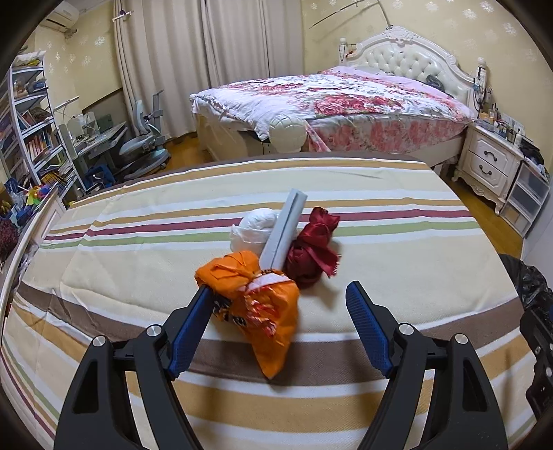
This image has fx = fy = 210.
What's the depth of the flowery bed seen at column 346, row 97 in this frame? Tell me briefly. It's 24.5 inches away.
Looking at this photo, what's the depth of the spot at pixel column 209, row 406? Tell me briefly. Around 3.6 inches.
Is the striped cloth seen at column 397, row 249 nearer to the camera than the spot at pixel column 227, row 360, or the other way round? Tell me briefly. The nearer one is the spot at pixel column 227, row 360.
